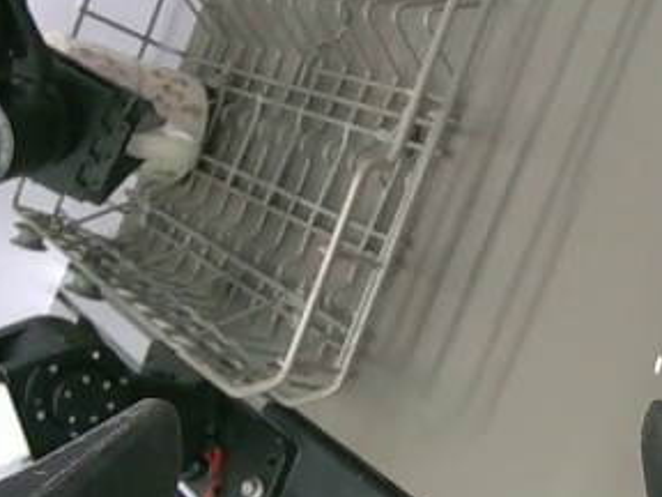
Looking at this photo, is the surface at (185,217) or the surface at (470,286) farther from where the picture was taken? the surface at (185,217)
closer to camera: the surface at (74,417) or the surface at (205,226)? the surface at (74,417)
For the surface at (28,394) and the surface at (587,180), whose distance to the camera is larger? the surface at (28,394)
